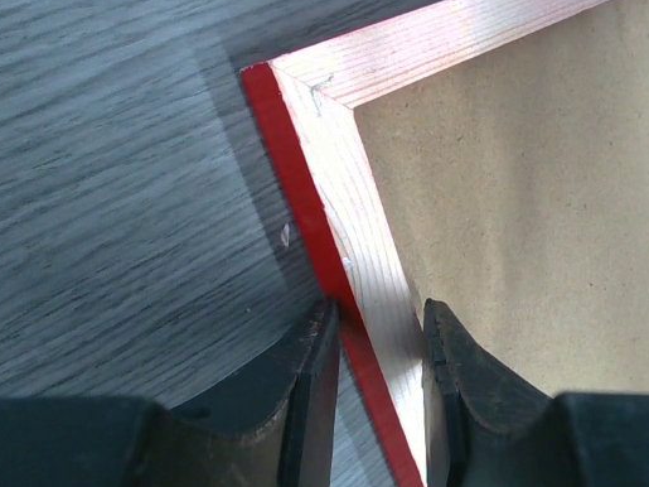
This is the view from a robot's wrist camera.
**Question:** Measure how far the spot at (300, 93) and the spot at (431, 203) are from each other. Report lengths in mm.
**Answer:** My estimate is 51 mm.

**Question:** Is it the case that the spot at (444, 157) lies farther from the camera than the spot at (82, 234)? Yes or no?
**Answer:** Yes.

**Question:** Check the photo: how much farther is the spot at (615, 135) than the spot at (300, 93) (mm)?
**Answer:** 64 mm.

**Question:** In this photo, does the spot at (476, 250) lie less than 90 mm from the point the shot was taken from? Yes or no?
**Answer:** No.

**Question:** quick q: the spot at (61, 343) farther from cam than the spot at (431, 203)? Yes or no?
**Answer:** No.

